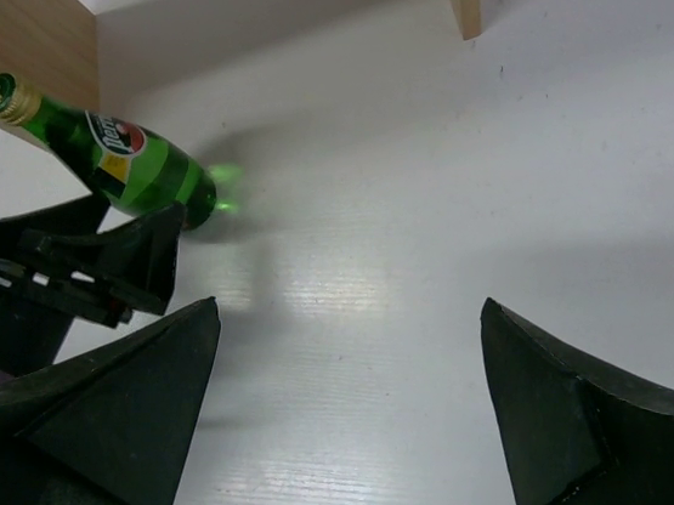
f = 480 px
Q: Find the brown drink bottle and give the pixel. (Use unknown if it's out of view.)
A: unknown
